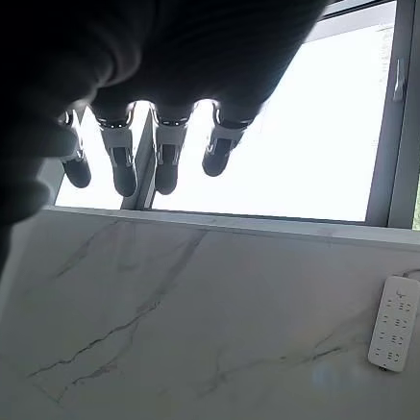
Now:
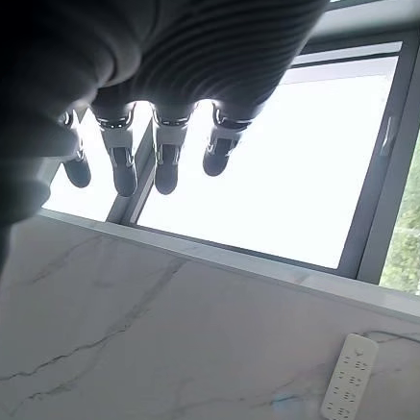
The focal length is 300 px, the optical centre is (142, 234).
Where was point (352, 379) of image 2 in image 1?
[397, 321]
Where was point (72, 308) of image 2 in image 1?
[100, 294]
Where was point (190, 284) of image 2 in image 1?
[215, 254]
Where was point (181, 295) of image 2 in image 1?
[206, 266]
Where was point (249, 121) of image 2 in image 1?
on the gripper
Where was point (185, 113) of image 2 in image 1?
on the gripper
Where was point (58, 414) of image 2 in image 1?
[99, 398]
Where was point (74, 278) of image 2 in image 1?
[98, 265]
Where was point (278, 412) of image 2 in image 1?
[322, 366]
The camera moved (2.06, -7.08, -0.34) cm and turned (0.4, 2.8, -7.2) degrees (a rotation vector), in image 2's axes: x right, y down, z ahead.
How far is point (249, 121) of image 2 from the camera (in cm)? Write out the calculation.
In image 1: it moves with the camera, so can't triangulate
Estimated depth ≈ 11.3 cm
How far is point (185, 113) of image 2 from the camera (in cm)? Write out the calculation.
In image 1: it moves with the camera, so can't triangulate
Estimated depth ≈ 10.6 cm
